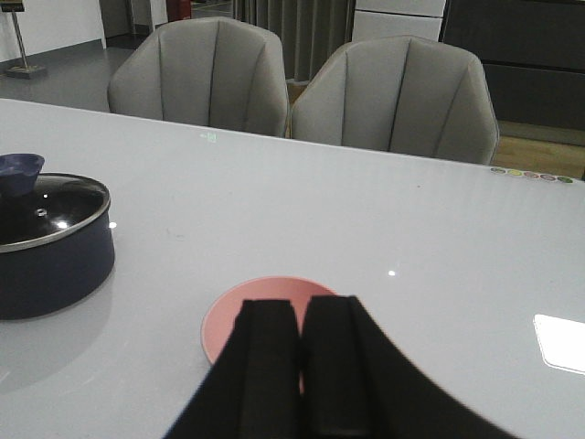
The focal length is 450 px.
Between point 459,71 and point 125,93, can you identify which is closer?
point 459,71

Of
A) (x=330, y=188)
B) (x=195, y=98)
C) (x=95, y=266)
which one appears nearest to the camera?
(x=95, y=266)

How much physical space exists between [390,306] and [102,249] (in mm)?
321

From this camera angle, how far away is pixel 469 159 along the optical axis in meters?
1.011

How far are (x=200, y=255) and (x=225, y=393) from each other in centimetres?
50.0

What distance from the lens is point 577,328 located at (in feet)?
1.587

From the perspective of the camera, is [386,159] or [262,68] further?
[262,68]

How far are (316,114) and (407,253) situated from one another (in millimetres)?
600

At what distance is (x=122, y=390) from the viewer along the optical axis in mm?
392

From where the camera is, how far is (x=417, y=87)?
109.9cm

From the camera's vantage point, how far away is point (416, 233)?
632 millimetres

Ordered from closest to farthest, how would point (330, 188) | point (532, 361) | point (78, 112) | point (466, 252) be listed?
point (532, 361) < point (466, 252) < point (330, 188) < point (78, 112)

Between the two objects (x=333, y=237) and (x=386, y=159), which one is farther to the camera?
(x=386, y=159)

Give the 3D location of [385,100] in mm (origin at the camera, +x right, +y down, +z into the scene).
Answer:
(239, -273, 1133)

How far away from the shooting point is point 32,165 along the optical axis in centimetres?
46.3

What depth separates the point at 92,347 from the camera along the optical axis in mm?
431

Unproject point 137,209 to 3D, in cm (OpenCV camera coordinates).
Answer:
(-22.1, 0.1, 65.6)

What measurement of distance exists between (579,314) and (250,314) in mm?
528

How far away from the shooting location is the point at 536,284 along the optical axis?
1.792 ft

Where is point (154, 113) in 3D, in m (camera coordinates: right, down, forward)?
(-0.366, -0.258, 1.225)

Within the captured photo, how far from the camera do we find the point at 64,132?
35.48 inches

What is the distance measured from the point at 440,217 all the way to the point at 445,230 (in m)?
0.035

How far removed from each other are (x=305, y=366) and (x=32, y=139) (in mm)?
931
